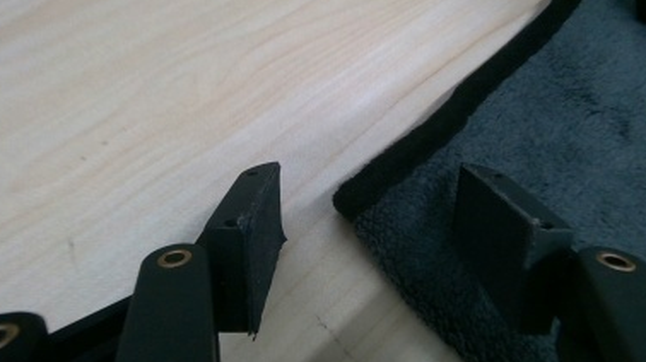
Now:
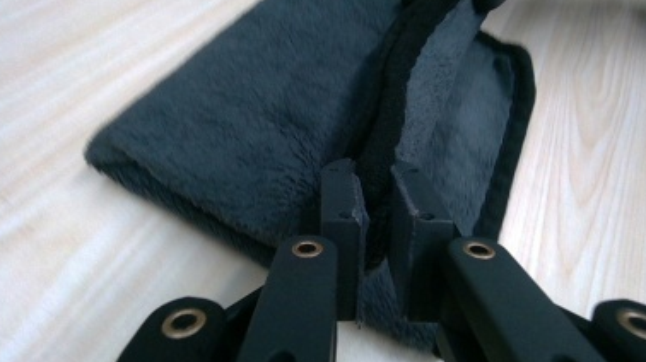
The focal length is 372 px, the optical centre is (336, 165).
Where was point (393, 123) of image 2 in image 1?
moved
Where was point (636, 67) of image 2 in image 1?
out of view
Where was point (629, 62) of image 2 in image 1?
out of view
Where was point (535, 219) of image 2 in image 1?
out of view
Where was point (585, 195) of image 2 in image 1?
out of view
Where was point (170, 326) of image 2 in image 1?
on the gripper
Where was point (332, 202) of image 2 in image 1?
on the gripper
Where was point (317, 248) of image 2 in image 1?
on the gripper
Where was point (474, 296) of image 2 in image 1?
on the gripper
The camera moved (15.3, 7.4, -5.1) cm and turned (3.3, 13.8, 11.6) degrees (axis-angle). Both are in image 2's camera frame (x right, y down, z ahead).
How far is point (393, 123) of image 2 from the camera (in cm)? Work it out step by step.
Match in image 1: it moved, so can't triangulate
Estimated depth ≈ 13.6 cm
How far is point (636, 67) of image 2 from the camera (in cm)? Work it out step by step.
Match in image 1: out of view, so can't triangulate
Estimated depth ≈ 25.7 cm
